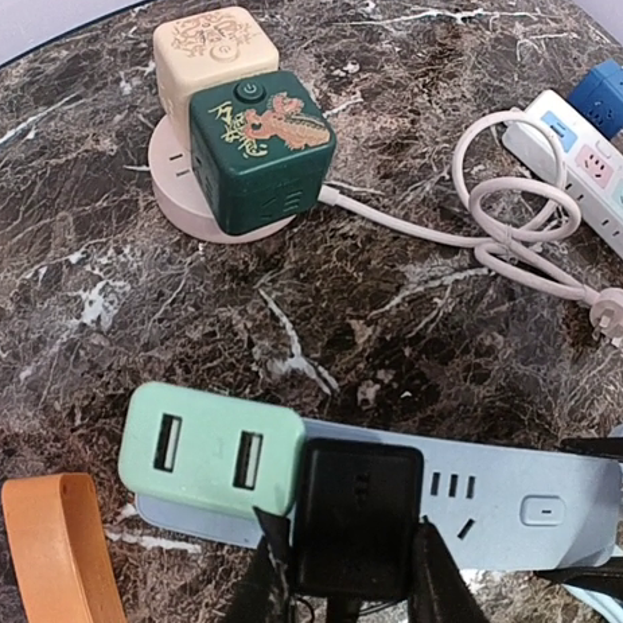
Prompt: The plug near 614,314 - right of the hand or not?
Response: Yes.

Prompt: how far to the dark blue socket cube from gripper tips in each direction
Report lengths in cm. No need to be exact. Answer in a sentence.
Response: Seen from the gripper's frame, the fingertips reach the dark blue socket cube by moving 23 cm to the right, 12 cm up and 33 cm forward.

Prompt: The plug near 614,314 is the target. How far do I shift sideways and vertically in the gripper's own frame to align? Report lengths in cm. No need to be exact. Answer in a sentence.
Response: The alignment correction needed for the plug near 614,314 in the gripper frame is 18 cm to the right and 4 cm down.

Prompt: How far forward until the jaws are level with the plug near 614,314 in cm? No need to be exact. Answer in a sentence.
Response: The plug near 614,314 lies ahead of the gripper tips, along the gripper axis, by 20 cm.

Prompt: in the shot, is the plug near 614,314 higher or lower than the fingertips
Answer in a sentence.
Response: In the shot, the plug near 614,314 appears higher than the fingertips.

